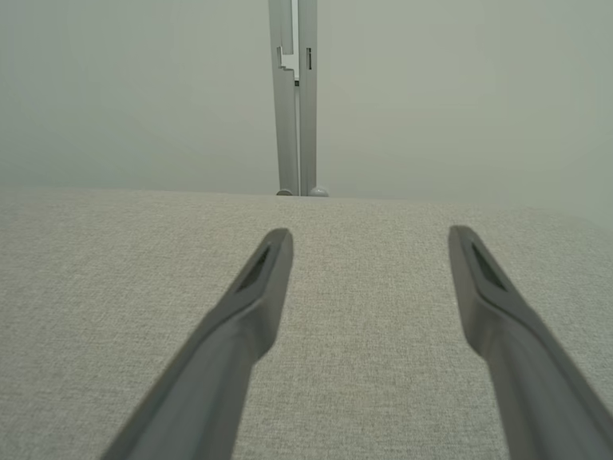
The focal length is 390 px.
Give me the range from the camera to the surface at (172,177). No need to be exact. 81 cm
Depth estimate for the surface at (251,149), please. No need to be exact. 76 cm
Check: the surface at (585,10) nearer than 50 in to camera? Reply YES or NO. YES
